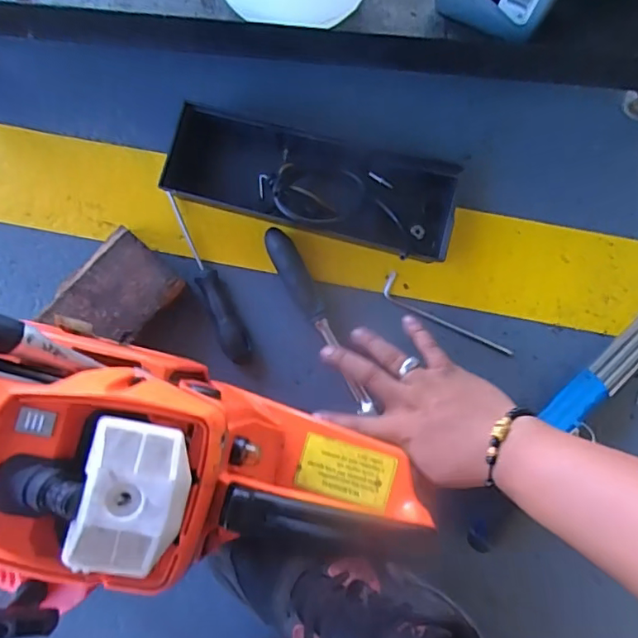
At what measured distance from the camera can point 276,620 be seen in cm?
43.1

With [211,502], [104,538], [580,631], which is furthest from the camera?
[580,631]

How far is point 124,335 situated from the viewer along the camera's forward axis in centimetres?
50.3

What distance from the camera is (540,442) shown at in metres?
0.382

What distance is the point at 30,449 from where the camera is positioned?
306mm

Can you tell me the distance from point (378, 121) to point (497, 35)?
0.133m

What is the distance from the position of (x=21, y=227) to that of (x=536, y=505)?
0.536 meters

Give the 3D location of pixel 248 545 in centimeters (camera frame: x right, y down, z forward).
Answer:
(-5.8, 18.5, 44.3)

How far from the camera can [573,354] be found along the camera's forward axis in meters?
0.537

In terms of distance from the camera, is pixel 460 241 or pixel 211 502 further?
pixel 460 241

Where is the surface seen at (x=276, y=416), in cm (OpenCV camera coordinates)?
(-3.5, 8.1, 45.1)

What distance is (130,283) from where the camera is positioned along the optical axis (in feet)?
1.673

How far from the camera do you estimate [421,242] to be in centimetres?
55.2

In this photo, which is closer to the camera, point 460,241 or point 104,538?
point 104,538

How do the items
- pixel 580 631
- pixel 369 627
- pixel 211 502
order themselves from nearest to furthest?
1. pixel 211 502
2. pixel 369 627
3. pixel 580 631

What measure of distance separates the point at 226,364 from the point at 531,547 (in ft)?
1.111

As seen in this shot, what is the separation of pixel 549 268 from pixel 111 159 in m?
0.464

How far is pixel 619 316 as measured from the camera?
1.784ft

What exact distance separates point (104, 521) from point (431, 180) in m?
0.430

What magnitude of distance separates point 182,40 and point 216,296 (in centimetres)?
24.5

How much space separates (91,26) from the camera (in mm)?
520

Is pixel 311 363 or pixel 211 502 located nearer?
pixel 211 502

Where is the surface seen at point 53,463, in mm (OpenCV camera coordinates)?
(-152, 82, 310)
